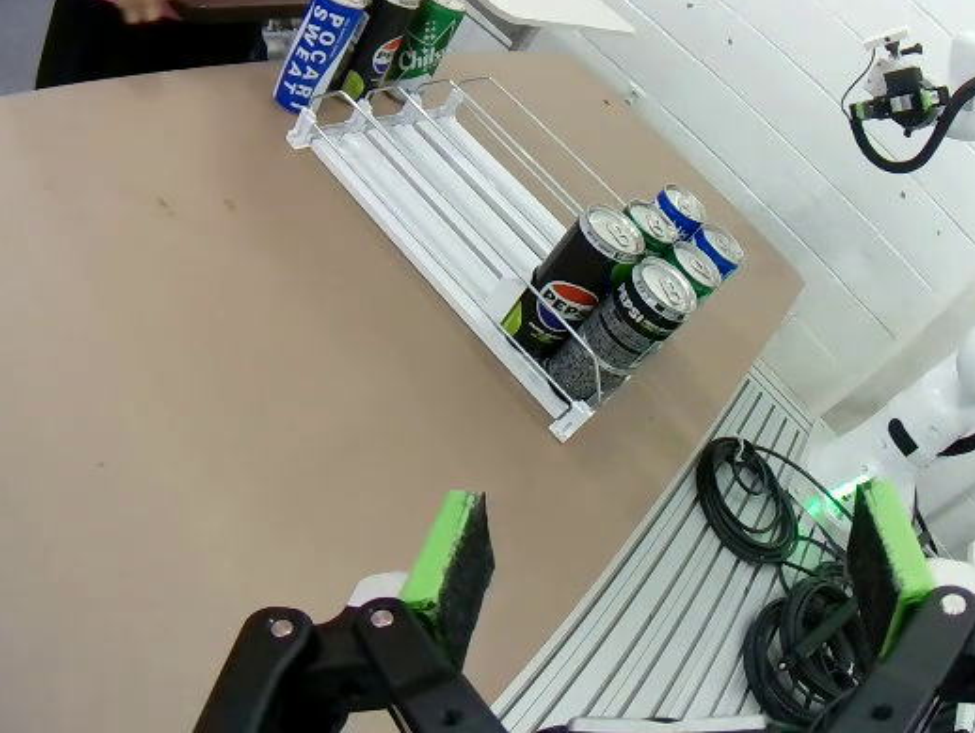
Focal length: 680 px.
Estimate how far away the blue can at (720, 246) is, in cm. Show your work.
True size ≈ 5.1 cm
Edge pixels: (702, 225), (737, 267)
Size in pixels = √((737 - 702)² + (267 - 225)²) = 55 px
Depth = focal length · true size / size in pixels = 680 · 5.1 / 55 = 63.1 cm
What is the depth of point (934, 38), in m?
1.578
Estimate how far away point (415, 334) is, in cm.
53.1
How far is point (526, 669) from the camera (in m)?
0.392
